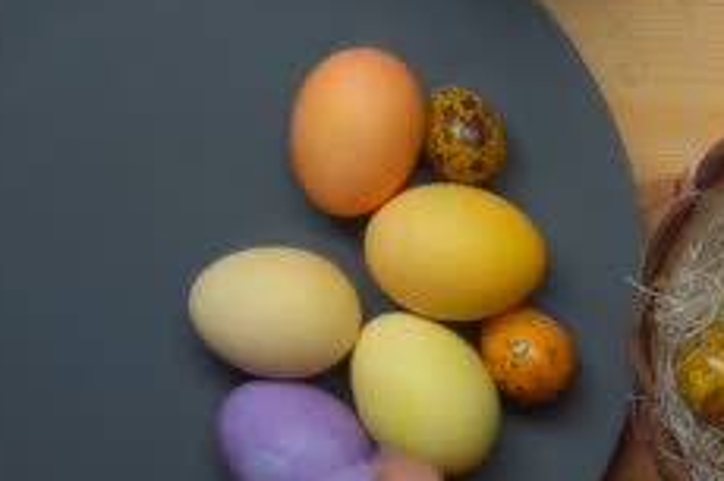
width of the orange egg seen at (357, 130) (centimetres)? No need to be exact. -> 4
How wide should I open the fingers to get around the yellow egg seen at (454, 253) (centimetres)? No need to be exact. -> 4
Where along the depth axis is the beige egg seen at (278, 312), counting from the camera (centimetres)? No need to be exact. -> 101
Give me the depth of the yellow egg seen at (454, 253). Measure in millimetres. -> 1001
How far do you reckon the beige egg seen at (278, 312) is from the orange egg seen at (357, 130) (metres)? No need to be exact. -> 0.06
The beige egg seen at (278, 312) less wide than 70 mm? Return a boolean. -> True
